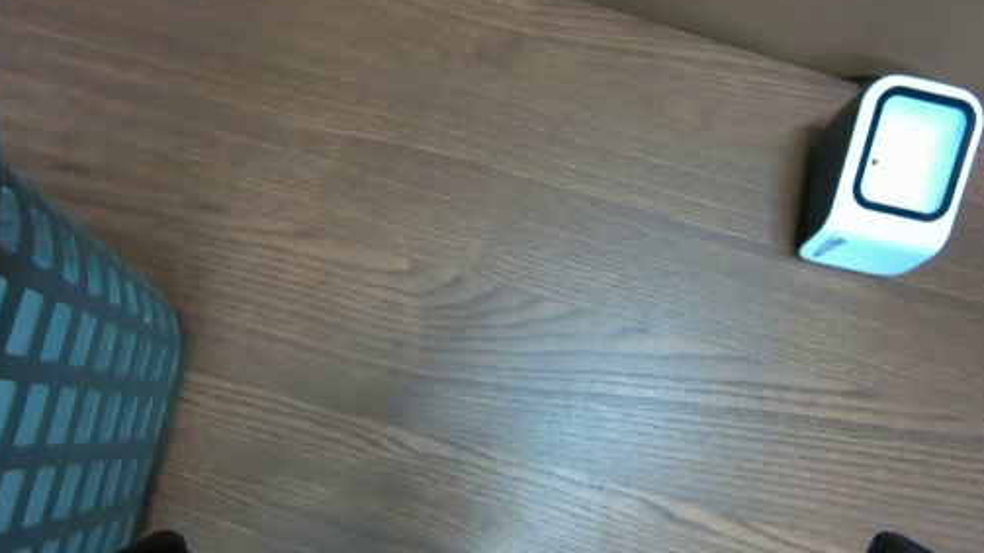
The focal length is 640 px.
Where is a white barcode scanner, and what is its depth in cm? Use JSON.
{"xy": [896, 145], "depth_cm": 43.9}
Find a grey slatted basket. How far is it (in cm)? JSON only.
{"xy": [32, 331], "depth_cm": 24.9}
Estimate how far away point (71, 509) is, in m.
0.313
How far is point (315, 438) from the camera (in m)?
0.452
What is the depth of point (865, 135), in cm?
43.8
